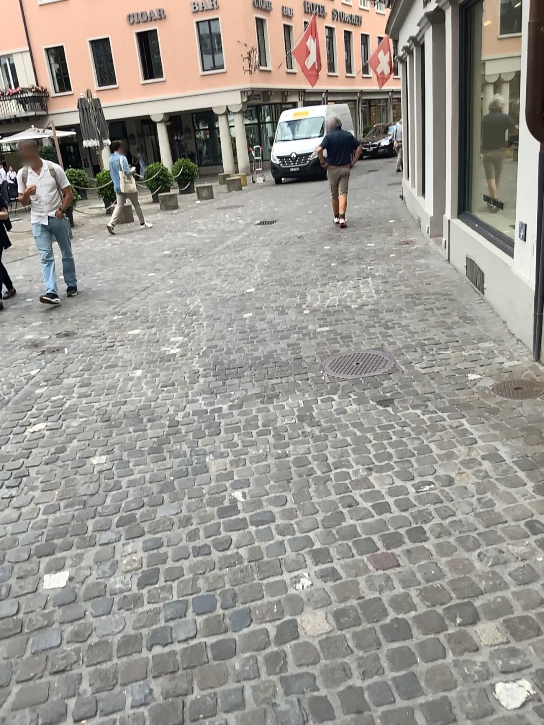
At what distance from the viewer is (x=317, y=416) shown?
11.9ft

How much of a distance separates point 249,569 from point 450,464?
114 centimetres

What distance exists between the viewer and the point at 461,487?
8.95ft

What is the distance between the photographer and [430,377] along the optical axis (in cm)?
395

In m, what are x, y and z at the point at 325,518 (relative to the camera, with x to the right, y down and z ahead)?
(0.24, 0.71, 2.64)

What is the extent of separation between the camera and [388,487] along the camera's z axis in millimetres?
2805

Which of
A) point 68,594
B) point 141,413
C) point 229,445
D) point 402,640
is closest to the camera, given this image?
point 402,640

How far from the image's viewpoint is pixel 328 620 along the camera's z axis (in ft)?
6.74

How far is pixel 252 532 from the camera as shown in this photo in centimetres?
261

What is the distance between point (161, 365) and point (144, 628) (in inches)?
112

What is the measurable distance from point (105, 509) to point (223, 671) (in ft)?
4.01

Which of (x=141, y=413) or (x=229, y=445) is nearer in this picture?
(x=229, y=445)

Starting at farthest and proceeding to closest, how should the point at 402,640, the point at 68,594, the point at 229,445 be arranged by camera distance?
the point at 229,445
the point at 68,594
the point at 402,640

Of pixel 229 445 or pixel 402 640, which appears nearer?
pixel 402 640

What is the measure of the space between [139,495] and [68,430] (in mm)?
1079

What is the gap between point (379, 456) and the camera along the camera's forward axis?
3090mm

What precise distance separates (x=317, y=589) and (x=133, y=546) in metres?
0.86

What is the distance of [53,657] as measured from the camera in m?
2.06

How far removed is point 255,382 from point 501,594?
8.06 feet

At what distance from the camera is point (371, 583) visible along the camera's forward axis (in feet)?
7.23

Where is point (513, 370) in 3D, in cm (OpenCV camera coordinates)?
(155, 11, 388)

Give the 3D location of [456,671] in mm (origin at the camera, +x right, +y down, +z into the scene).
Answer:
(554, 947, 1807)
